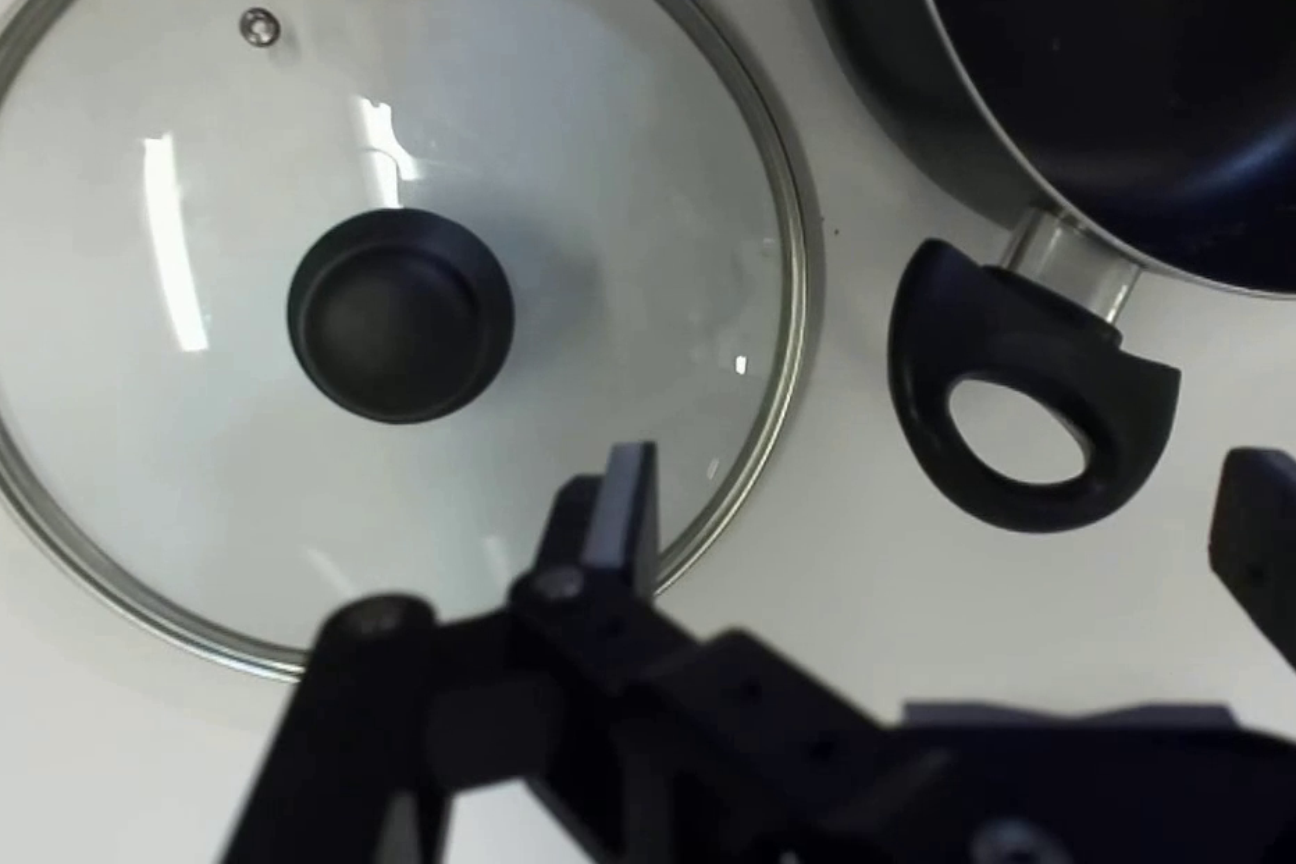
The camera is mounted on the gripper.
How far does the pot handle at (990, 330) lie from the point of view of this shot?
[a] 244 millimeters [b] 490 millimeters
a
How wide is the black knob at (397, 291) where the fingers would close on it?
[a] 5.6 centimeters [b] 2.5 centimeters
a
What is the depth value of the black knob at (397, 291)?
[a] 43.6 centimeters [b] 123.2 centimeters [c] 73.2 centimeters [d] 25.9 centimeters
d
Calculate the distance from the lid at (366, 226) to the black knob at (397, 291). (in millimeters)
22 millimeters
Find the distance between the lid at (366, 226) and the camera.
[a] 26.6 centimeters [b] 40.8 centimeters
a
